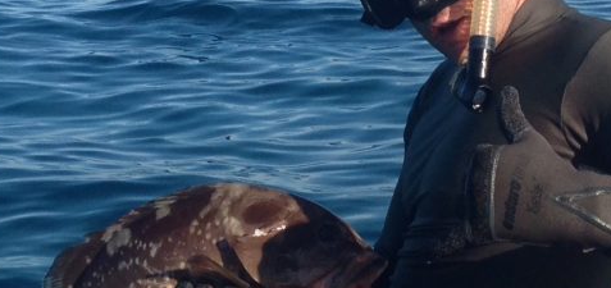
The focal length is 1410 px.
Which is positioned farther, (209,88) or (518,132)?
(209,88)

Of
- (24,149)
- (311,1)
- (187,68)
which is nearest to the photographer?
(24,149)

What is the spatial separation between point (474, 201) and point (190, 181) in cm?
478

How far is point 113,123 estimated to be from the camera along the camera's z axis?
840cm

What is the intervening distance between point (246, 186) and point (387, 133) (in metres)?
4.70

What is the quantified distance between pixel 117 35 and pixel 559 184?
9095mm

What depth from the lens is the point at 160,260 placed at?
3.13 m

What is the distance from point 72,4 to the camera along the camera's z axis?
41.2 feet

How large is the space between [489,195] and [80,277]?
128 centimetres

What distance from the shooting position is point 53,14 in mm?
12048

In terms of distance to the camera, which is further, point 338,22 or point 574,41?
point 338,22

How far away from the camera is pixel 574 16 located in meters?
3.08

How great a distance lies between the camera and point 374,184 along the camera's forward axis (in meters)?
6.81

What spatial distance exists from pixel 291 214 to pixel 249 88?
19.9 feet

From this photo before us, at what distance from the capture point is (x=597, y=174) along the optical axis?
2.43m

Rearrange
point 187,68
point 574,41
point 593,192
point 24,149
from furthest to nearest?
point 187,68 > point 24,149 > point 574,41 > point 593,192

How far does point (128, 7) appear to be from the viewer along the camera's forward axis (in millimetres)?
12075

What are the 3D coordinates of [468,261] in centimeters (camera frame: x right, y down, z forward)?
(34, 25, 295)

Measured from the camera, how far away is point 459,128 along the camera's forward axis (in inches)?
120

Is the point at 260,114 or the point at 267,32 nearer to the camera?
the point at 260,114

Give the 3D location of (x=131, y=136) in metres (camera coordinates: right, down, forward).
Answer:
(-1.00, -0.04, 8.10)

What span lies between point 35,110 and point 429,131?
5.90 m

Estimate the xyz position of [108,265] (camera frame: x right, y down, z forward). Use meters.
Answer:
(-0.45, 0.28, 3.21)
